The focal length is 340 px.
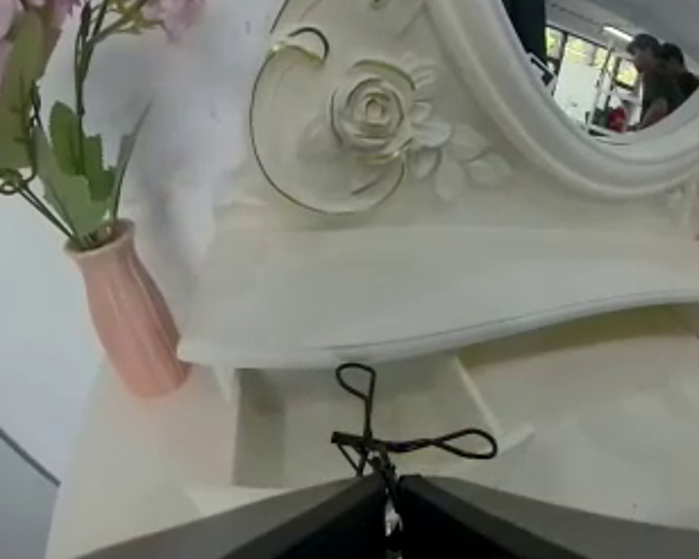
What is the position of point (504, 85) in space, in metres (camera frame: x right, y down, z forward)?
(0.110, -0.146, 0.221)

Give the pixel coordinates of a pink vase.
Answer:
(130,312)

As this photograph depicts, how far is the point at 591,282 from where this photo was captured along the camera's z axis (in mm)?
246

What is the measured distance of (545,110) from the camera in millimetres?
234

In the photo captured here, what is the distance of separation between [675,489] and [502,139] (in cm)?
32.7

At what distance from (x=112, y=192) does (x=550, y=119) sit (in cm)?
30.6

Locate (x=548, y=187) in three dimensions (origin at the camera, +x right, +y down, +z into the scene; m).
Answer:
(0.184, -0.090, 0.287)

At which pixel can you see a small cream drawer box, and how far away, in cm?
(275,416), 23.2 cm

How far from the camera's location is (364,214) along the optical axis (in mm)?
278

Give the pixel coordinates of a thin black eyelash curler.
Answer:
[373,444]

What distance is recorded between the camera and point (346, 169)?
0.832 feet

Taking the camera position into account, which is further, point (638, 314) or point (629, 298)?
point (638, 314)

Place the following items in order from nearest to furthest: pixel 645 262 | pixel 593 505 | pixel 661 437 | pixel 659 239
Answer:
pixel 593 505
pixel 661 437
pixel 645 262
pixel 659 239

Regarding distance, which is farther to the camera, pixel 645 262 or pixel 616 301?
pixel 645 262

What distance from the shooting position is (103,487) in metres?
0.187

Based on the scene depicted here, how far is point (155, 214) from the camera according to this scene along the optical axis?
281mm

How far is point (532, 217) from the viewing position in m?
0.303

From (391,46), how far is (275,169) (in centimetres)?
11.7

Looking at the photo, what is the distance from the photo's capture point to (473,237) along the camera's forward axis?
0.296 metres

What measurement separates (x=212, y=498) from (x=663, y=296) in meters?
0.385
